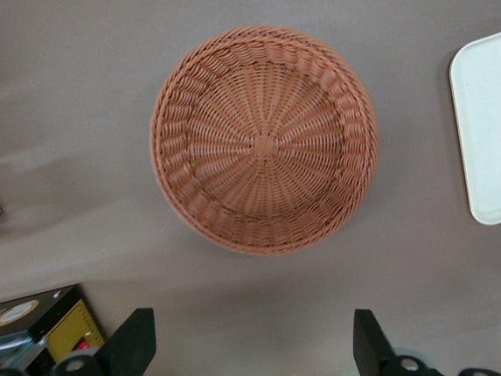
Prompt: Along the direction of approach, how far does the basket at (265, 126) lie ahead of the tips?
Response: 32.5cm

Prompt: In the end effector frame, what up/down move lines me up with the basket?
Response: up: 10.9cm

